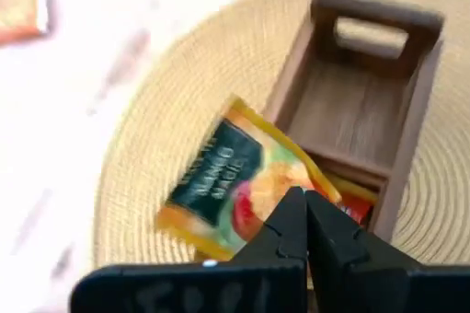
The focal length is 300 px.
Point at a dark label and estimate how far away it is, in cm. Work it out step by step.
Location: (227, 162)
Endpoints: (193, 212), (246, 133)
Size in pixels = sqrt((246 - 193)^2 + (212 - 133)^2) = 95 px
True size ≈ 4.1 cm
Distance from the camera = focal length * true size / size in pixels = 300 * 4.1 / 95 = 12.9 cm
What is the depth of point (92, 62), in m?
0.250
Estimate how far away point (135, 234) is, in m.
0.198
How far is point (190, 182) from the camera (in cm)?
12.9
